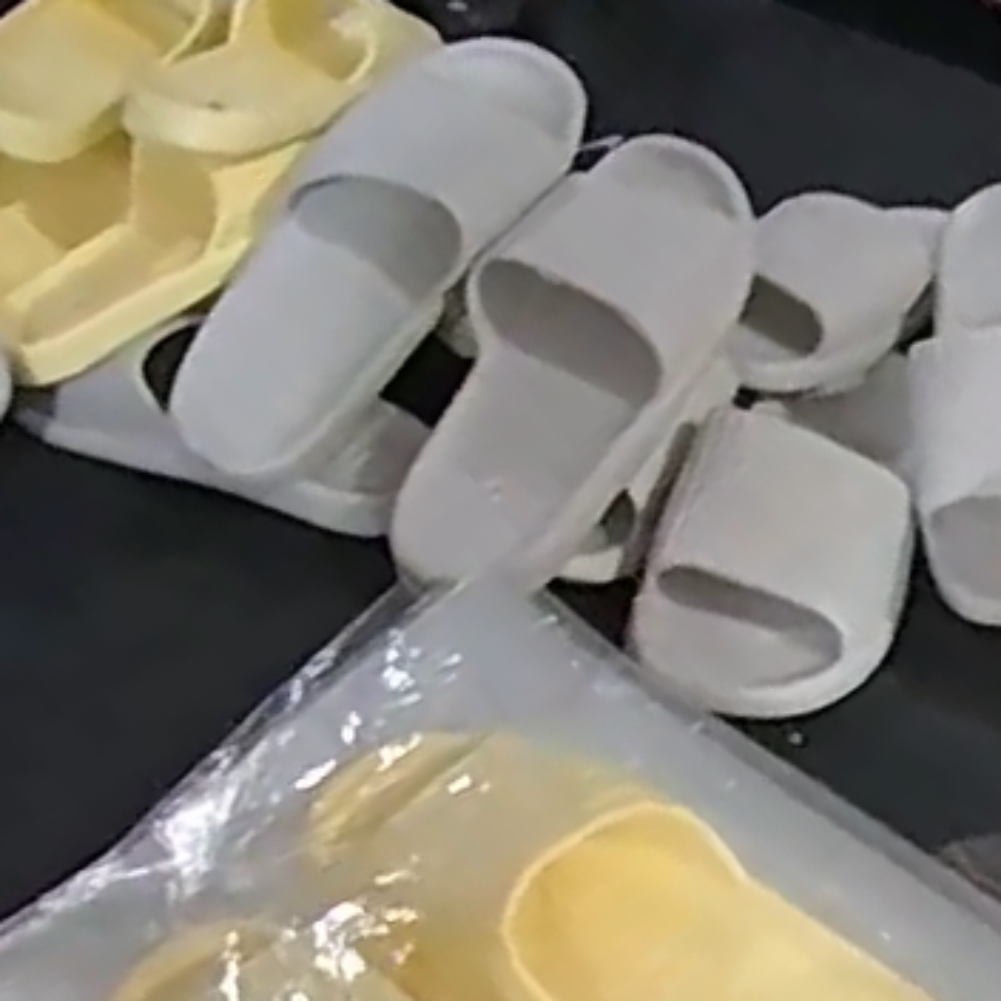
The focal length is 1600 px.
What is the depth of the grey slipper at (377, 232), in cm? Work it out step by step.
Opposite edges: (532, 44), (198, 454)
True size across the line of sight ≈ 27.0 cm
Apparent size = √((532 - 198)² + (454 - 44)²) = 529 px
Distance = focal length × true size / apparent size = 1600 × 27.0 / 529 = 81.7 cm
